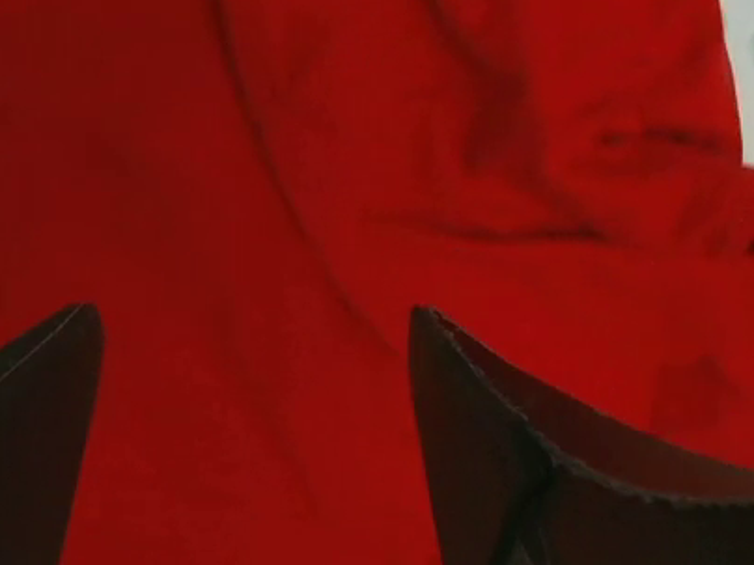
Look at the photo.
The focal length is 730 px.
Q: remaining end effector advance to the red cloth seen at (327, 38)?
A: Approximately 4.4 inches
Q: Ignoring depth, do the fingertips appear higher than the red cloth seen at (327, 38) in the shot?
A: No
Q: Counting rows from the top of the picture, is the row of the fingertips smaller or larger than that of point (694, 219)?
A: Larger
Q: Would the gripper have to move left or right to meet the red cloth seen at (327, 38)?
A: Right
